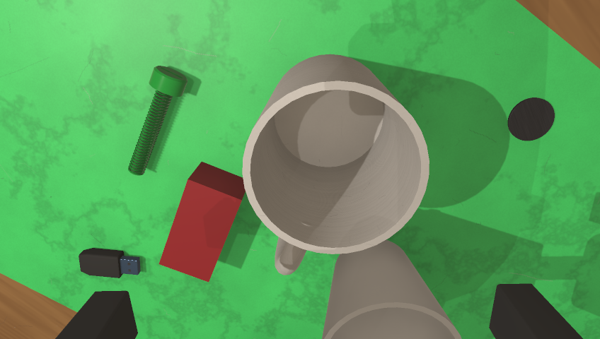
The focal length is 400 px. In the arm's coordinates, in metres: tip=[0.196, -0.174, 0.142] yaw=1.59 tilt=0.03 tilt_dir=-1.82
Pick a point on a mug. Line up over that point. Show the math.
Mug: at (333, 161)
Spot straight below the gripper: (314, 150)
Error right in the picture ≈ 0.012 m
Error up in the picture ≈ -0.007 m
Picture right, in the arm's axes = (cos(yaw), sin(yaw)) = (cos(1.59), sin(1.59)) = (-0.019, 1.000)
Picture up, in the arm's axes = (-sin(yaw), cos(yaw)) = (-1.000, -0.019)
Move = error right × picture right + error up × picture up = 0.012 × (-0.019, 1.000) + (-0.007) × (-1.000, -0.019) = (0.007, 0.012) m
Target = tip + move = (0.196, -0.174) + (0.007, 0.012) = (0.203, -0.162) m
Distance to move = √(0.007² + 0.012²) = 0.014 m
Lined up before moving (within 0.02 m)? 0.014 < 0.02, so yes
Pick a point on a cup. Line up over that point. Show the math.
Cup: at (381, 288)
Spot straight below the gripper: (314, 150)
Error right in the picture ≈ 0.034 m
Error up in the picture ≈ -0.055 m
Picture right, in the arm's axes = (cos(yaw), sin(yaw)) = (cos(1.59), sin(1.59)) = (-0.019, 1.000)
Picture up, in the arm's axes = (-sin(yaw), cos(yaw)) = (-1.000, -0.019)
Move = error right × picture right + error up × picture up = 0.034 × (-0.019, 1.000) + (-0.055) × (-1.000, -0.019) = (0.054, 0.035) m
Target = tip + move = (0.196, -0.174) + (0.054, 0.035) = (0.250, -0.139) m
Distance to move = √(0.054² + 0.035²) = 0.064 m
Lined up before moving (within 0.02 m)? 0.064 ≥ 0.02, so no
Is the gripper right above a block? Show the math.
Block: at (203, 221)
Spot straight below the gripper: (314, 150)
Error right in the picture ≈ -0.066 m
Error up in the picture ≈ -0.035 m
Picture right, in the arm's axes = (cos(yaw), sin(yaw)) = (cos(1.59), sin(1.59)) = (-0.019, 1.000)
Picture up, in the arm's axes = (-sin(yaw), cos(yaw)) = (-1.000, -0.019)
Move = error right × picture right + error up × picture up = -0.066 × (-0.019, 1.000) + (-0.035) × (-1.000, -0.019) = (0.036, -0.065) m
Target = tip + move = (0.196, -0.174) + (0.036, -0.065) = (0.232, -0.239) m
Distance to move = √(0.036² + (-0.065)²) = 0.074 m
Lined up (within 0.02 m)? 0.074 ≥ 0.02, so no
